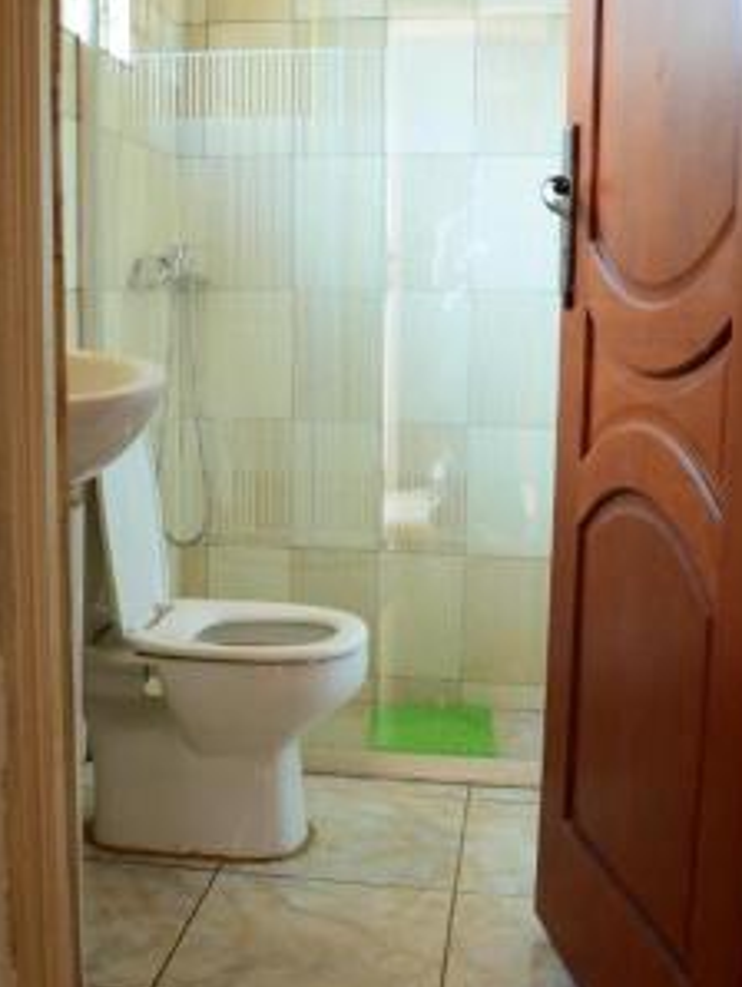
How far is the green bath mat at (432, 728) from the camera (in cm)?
306.8
